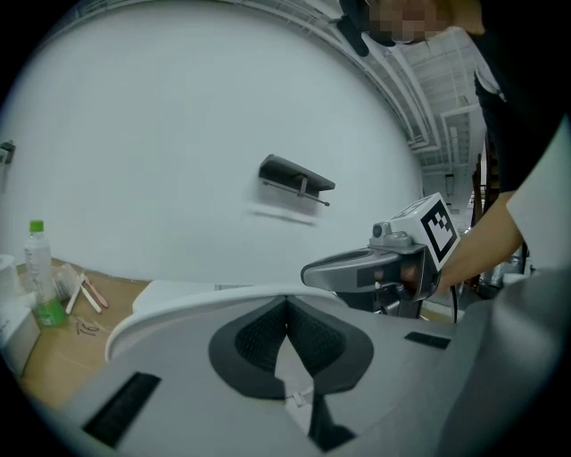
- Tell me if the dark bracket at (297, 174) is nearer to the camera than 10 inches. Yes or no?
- No
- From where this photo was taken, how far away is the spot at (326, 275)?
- 5.3 inches
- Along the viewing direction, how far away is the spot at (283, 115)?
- 18.7 inches
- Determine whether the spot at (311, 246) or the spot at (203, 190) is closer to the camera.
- The spot at (203, 190)
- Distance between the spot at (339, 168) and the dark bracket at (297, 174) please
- 13.4 inches
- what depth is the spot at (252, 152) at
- 17.0 inches
